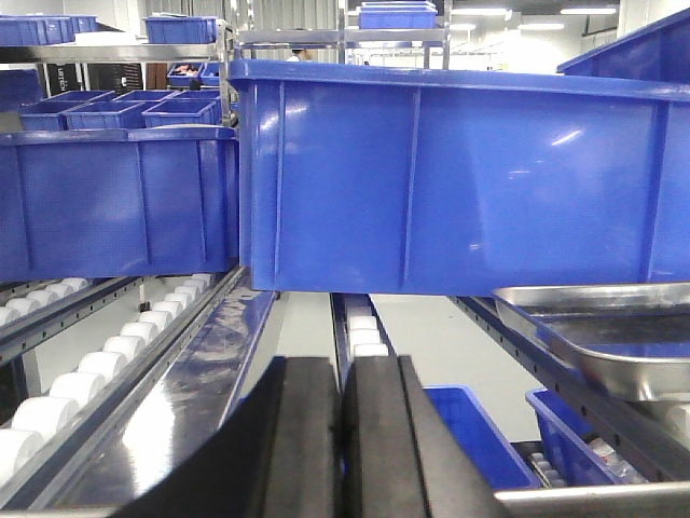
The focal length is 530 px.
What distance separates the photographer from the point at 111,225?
2.019ft

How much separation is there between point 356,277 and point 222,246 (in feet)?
0.829

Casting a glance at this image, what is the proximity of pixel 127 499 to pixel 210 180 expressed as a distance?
0.441 meters

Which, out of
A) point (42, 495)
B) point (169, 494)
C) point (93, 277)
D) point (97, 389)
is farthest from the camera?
point (93, 277)

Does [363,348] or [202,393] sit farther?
[363,348]

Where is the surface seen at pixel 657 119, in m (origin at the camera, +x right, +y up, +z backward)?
(0.257, 0.091, -0.418)

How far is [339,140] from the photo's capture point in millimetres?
405

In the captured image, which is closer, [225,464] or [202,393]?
[225,464]

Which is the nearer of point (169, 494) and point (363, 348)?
point (169, 494)

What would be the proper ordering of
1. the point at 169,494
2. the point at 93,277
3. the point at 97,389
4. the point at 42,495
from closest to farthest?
the point at 169,494 < the point at 42,495 < the point at 97,389 < the point at 93,277

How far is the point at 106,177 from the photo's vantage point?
0.608 metres

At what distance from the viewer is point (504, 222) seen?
0.425 meters

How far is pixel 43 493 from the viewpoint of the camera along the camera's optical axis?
9.93 inches

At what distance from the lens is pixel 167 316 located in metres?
0.540

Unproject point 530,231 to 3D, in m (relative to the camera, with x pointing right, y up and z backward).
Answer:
(0.162, 0.003, -0.428)

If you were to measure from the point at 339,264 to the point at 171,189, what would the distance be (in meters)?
0.279

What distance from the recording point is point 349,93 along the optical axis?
397 mm

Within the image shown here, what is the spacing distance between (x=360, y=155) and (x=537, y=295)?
17.9 centimetres

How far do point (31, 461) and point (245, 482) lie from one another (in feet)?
0.871

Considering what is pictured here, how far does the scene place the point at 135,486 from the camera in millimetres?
219

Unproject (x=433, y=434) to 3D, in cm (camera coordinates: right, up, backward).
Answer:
(1.6, -3.0, -8.0)

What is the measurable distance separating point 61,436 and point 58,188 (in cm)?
38.1

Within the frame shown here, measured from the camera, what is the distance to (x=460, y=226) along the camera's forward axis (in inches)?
16.68
